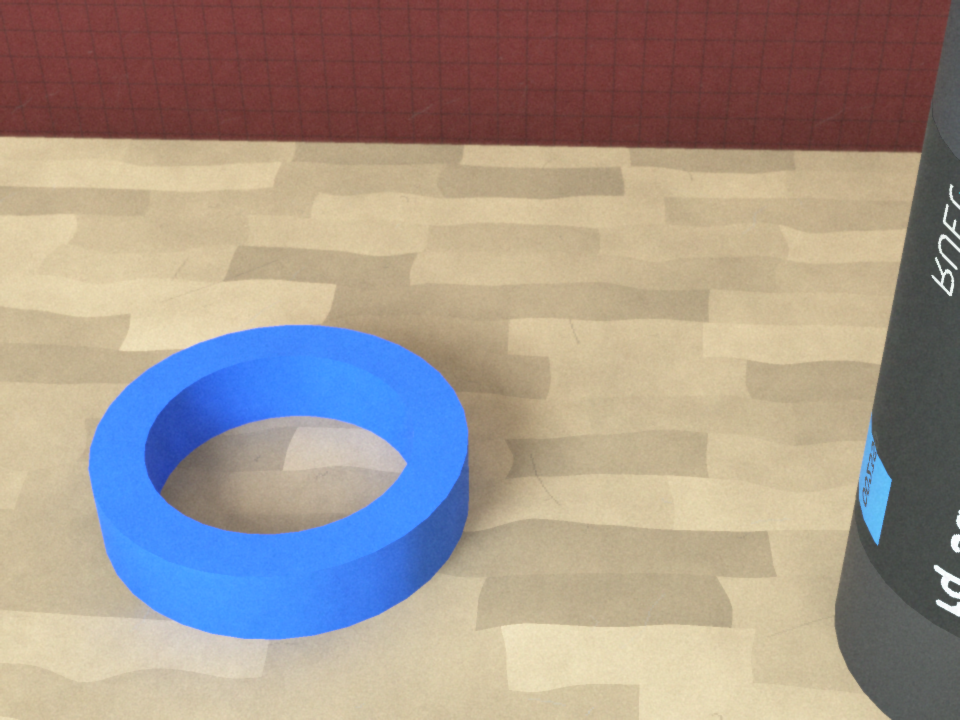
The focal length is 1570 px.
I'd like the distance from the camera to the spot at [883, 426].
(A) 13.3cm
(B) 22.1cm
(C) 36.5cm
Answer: C
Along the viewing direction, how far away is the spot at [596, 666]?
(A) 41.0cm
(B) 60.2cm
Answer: A
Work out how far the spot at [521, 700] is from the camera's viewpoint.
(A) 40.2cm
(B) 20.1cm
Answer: A
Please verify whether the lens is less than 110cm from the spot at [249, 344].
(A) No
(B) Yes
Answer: B
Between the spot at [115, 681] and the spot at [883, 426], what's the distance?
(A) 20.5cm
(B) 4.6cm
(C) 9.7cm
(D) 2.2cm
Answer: A
